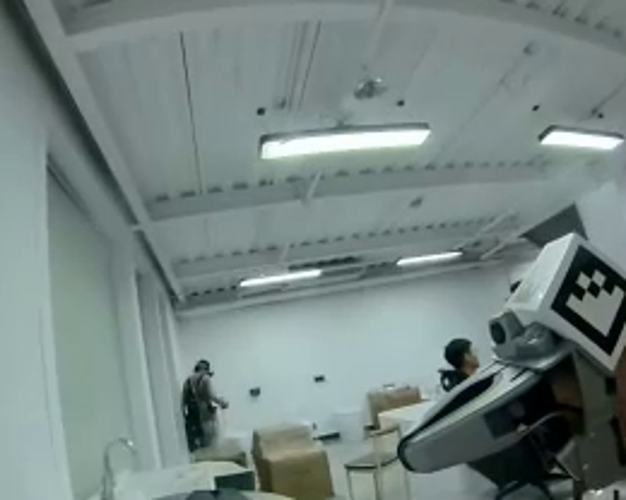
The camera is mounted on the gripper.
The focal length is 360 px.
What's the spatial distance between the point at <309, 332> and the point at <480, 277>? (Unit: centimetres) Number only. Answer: 249
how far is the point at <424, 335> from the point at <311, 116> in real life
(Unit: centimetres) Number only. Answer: 311
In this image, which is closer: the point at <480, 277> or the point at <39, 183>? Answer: point at <39, 183>
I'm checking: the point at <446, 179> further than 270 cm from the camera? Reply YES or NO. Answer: YES
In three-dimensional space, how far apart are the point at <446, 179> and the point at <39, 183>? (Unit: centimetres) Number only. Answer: 351
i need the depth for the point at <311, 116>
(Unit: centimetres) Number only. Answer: 266
